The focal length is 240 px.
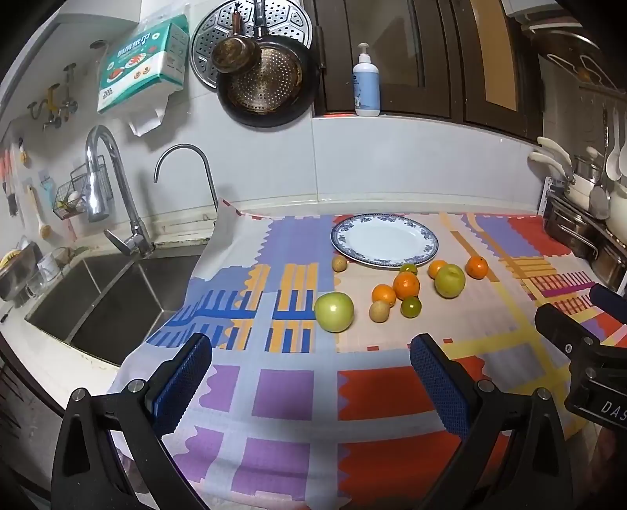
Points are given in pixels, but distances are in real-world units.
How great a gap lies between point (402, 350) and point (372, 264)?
6.50 inches

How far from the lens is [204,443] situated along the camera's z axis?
17.7cm

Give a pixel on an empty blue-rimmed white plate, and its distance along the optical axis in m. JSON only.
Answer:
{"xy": [384, 239], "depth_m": 0.478}

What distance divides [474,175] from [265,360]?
63.9 cm

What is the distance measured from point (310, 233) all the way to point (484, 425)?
0.498 m

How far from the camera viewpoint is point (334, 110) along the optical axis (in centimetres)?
50.4

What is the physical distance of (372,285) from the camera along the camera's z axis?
0.365 m

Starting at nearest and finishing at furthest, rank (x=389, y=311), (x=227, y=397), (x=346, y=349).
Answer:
(x=227, y=397), (x=346, y=349), (x=389, y=311)

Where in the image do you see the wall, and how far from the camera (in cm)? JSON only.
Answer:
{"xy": [261, 157], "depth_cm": 52.0}

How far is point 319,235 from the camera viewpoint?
1.689 feet

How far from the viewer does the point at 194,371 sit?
8.3cm

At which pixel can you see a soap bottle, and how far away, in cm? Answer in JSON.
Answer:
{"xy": [366, 83], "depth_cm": 40.7}

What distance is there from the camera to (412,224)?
0.508 metres

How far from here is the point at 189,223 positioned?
612mm

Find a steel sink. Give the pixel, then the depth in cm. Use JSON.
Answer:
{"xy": [106, 302], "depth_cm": 43.2}

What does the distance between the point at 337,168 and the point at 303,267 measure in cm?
26.3

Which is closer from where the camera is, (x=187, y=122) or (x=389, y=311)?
(x=389, y=311)

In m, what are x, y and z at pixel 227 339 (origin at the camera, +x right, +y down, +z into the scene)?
(-0.111, 0.097, 0.297)

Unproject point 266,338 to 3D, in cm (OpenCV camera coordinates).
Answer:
(-5.6, 9.2, 29.6)

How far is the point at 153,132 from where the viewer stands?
0.468 meters

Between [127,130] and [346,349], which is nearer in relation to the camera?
[346,349]
